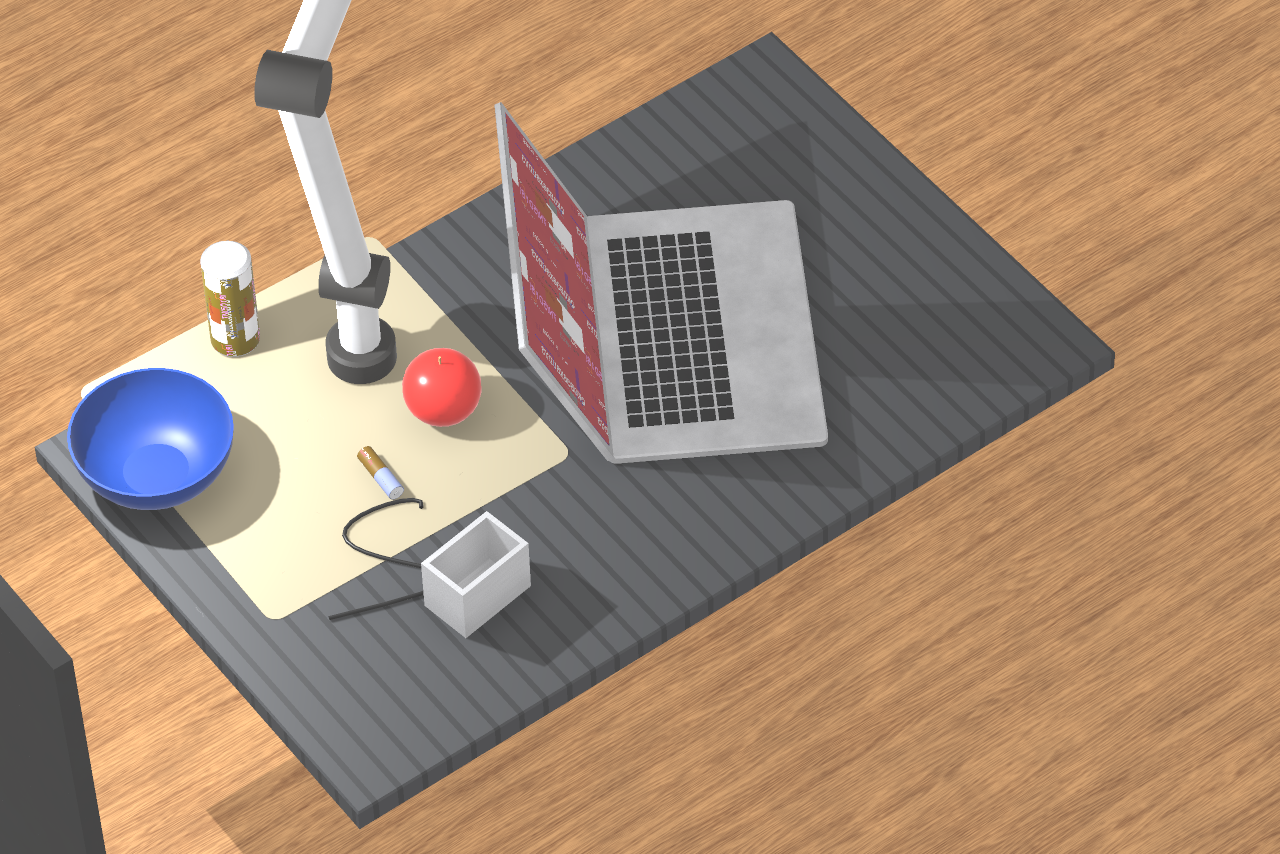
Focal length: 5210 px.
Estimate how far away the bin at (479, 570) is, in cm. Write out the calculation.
Real span ~ 11.8 cm
Edge pixels: (431, 610), (521, 538)
Span in pixels = sqrt((521 - 431)**2 + (610 - 538)**2) = 115 px
Distance = focal length * real span / span in pixels = 5210 * 11.8 / 115 = 534.6 cm
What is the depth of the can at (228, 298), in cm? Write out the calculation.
Real span ~ 5.2 cm
Edge pixels: (205, 301), (255, 295)
Span in pixels = sqrt((255 - 205)**2 + (301 - 295)**2) = 50 px
Distance = focal length * real span / span in pixels = 5210 * 5.2 / 50 = 541.8 cm
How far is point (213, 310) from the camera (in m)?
5.478
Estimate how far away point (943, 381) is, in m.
5.493
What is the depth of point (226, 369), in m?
5.522
